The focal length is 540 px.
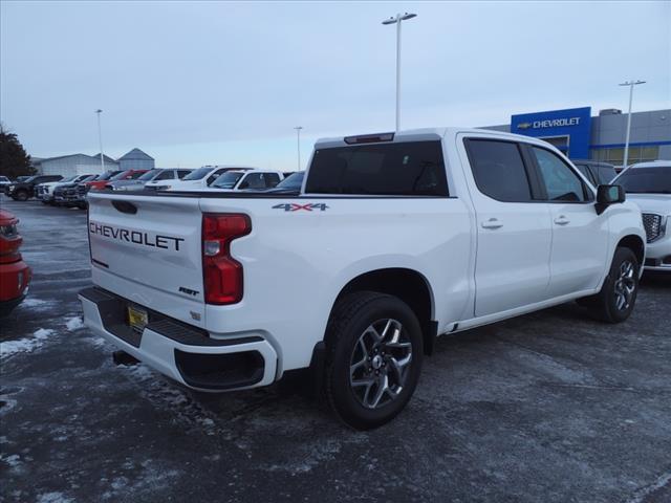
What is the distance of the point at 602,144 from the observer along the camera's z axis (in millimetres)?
42406

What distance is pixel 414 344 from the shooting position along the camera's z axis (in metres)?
3.56

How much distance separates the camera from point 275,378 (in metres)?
2.88

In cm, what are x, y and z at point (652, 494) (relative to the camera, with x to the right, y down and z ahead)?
(161, 123, 273)

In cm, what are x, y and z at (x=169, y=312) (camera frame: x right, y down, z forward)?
(-93, 34, 301)

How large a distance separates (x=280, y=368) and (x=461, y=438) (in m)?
1.25

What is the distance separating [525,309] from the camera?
181 inches

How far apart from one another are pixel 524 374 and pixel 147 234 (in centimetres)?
308

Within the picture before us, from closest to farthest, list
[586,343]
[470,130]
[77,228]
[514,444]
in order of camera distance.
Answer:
[514,444] < [470,130] < [586,343] < [77,228]

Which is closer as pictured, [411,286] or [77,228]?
[411,286]

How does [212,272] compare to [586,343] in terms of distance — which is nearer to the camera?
[212,272]

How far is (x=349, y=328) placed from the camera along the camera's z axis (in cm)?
313

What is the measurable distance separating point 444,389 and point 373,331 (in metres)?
1.07

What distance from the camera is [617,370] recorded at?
14.6 feet

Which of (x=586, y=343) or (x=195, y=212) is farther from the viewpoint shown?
(x=586, y=343)

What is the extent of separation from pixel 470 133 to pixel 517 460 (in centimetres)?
239

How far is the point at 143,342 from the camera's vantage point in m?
3.04

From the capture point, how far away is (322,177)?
4.95m

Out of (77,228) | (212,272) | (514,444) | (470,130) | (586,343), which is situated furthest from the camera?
(77,228)

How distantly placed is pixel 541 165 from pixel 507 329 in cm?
178

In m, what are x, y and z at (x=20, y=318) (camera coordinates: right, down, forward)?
(-3.42, 0.72, 5.86)

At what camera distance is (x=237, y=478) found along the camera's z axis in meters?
2.86

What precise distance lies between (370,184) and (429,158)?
0.60m
